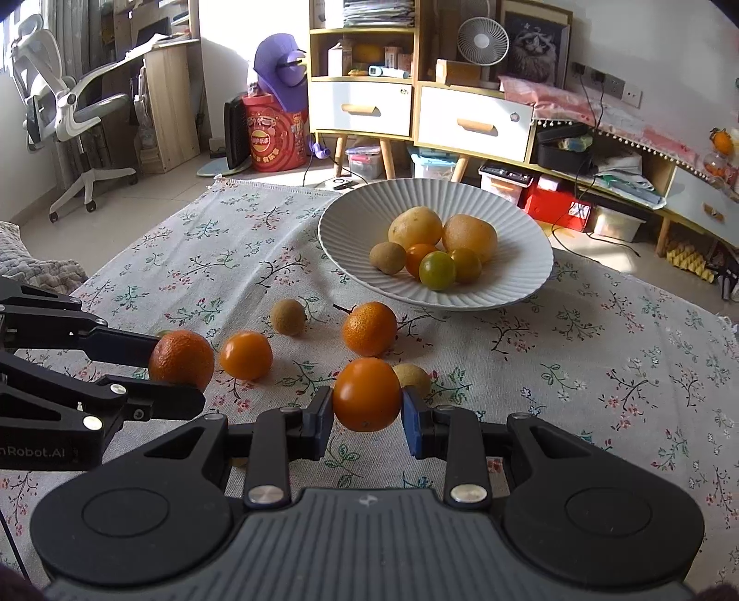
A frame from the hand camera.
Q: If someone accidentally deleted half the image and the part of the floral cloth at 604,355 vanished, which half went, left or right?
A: right
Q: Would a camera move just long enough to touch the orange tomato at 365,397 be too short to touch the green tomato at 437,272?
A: yes
